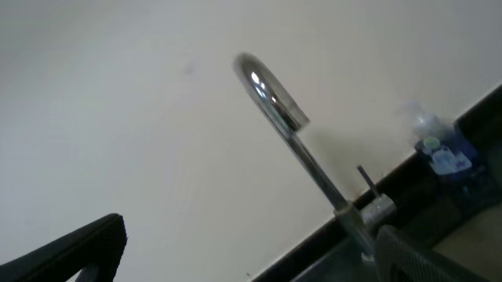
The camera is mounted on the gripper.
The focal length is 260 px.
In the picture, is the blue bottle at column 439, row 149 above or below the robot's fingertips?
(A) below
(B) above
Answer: (B)
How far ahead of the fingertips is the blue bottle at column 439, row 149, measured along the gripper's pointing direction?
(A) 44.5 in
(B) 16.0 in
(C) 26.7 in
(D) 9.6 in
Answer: (D)
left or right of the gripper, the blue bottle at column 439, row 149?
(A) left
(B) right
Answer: (B)
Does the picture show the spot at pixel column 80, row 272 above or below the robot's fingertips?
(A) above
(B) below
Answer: (B)
